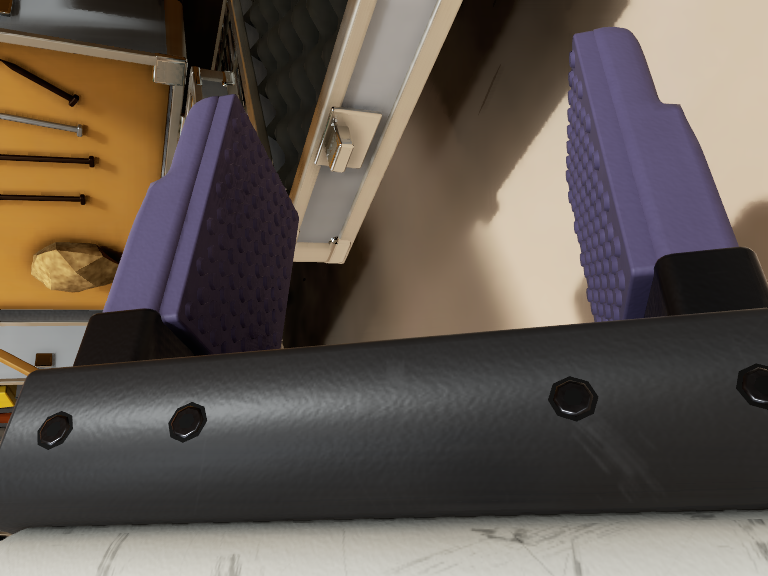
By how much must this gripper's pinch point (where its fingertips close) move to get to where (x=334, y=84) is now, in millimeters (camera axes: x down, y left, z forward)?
(-50, 26, 114)

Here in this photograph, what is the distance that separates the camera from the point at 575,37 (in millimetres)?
105

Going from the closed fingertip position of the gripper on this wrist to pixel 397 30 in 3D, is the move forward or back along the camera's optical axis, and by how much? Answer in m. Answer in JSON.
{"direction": "forward", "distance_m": 0.102}

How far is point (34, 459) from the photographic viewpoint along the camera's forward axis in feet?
0.24

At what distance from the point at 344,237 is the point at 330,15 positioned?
0.355 feet

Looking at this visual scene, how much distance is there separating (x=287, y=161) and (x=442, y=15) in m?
0.15

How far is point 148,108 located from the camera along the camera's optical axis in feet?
2.02

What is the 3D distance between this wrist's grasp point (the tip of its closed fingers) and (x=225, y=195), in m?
0.04

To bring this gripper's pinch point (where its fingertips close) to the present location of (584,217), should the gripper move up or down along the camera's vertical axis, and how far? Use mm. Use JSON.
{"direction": "down", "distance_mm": 18}

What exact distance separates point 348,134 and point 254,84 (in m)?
0.17

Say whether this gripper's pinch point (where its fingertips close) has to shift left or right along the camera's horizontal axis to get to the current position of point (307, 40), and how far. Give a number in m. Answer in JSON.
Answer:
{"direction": "left", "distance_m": 0.046}

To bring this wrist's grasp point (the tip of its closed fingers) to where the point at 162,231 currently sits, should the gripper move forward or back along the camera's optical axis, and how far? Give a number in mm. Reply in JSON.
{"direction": "back", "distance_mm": 28}

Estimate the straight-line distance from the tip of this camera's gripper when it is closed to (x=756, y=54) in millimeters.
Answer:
157

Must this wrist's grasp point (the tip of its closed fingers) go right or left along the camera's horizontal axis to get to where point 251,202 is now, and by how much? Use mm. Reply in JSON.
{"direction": "left", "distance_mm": 32}

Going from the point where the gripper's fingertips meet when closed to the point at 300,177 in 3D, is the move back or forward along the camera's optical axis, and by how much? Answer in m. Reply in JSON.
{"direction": "forward", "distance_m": 0.153}

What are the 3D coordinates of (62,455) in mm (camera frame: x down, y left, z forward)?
(20, 38, 72)

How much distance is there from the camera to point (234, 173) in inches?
4.49

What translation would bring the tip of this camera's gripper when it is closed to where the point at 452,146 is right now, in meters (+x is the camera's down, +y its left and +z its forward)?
(-0.061, -0.038, 0.267)

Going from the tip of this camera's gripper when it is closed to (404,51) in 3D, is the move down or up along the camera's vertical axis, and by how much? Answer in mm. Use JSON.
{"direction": "up", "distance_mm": 62}

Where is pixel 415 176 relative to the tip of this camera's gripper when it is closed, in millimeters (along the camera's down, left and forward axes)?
(-50, -17, 313)
